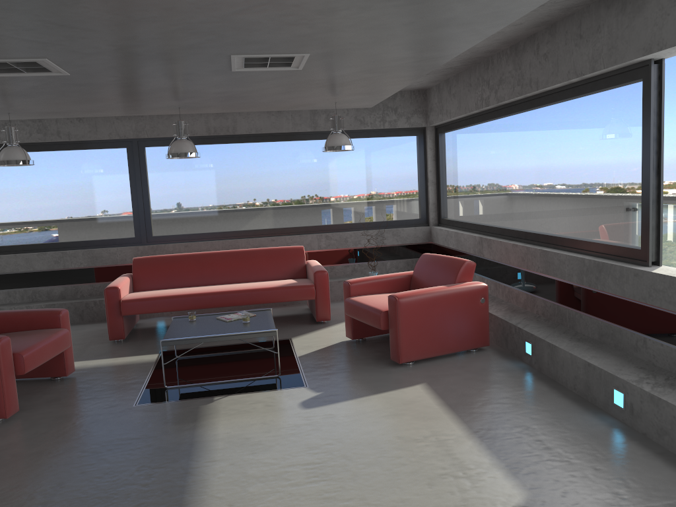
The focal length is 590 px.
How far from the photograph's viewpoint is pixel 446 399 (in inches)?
179

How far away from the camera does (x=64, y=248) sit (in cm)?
815

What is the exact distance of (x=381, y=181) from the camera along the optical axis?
886 cm

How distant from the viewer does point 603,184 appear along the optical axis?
16.2 feet

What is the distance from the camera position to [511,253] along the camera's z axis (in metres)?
6.27

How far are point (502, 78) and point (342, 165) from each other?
122 inches

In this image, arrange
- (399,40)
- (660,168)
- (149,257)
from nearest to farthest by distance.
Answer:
1. (399,40)
2. (660,168)
3. (149,257)

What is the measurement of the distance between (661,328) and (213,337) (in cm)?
350

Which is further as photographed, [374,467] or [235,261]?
[235,261]

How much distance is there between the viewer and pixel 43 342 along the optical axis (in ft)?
16.2

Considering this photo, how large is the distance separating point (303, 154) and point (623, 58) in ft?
16.6

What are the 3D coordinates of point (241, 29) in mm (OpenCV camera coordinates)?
(-574, -1331, 3476)

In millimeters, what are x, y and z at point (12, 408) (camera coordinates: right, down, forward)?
(-2539, 1206, 4563)

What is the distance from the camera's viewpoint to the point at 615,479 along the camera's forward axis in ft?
10.6

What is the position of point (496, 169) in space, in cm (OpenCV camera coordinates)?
(188, -99, 695)

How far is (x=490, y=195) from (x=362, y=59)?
127 inches

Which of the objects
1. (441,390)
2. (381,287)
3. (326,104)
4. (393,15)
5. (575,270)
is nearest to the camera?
(393,15)

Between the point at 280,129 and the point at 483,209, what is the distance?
310cm

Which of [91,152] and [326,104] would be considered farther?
[91,152]

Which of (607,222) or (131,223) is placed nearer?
(607,222)

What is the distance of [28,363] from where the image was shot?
4.69 meters

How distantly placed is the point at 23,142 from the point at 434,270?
228 inches

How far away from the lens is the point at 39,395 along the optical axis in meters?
5.11
